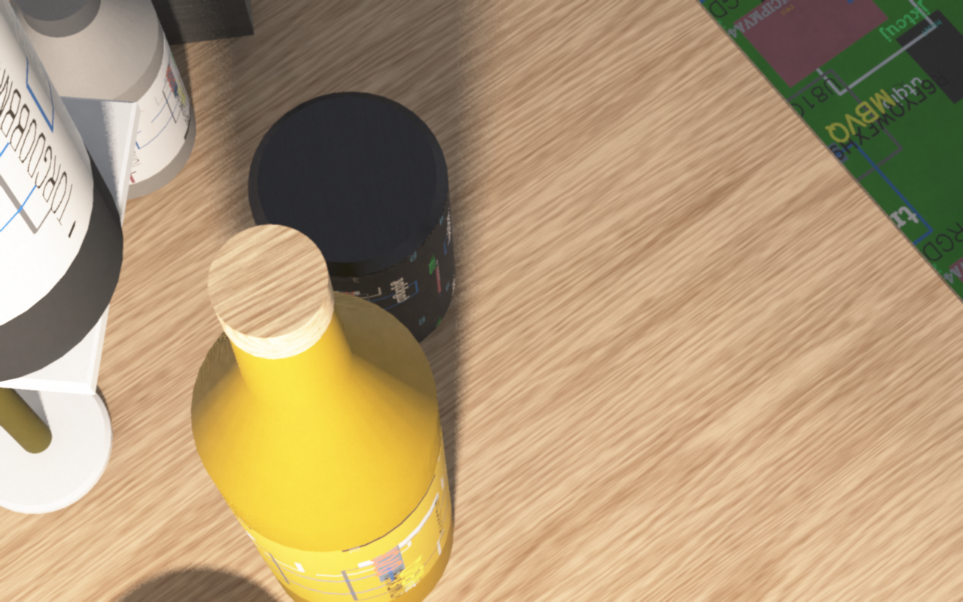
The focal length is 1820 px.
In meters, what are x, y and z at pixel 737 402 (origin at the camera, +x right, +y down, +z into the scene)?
(0.106, 0.042, 0.753)

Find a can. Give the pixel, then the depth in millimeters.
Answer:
(363,200), 666 millimeters

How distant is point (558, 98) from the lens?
799 mm

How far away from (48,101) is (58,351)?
0.301ft

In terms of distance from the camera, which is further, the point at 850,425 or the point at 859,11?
the point at 859,11

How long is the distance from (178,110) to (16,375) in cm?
28.1

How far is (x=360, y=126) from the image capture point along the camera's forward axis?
67.6 centimetres

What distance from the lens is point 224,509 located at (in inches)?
29.19

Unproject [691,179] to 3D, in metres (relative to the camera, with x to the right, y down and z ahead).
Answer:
(0.090, -0.052, 0.786)

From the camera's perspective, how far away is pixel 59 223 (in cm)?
44.8

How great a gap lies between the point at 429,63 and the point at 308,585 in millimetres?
261

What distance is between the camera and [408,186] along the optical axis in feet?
2.190

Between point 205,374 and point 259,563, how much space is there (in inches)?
7.86

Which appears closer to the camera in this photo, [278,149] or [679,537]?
[278,149]

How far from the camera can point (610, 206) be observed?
782 millimetres

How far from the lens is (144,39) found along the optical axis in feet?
2.307

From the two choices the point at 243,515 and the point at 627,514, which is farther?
the point at 627,514

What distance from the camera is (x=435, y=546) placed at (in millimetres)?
671
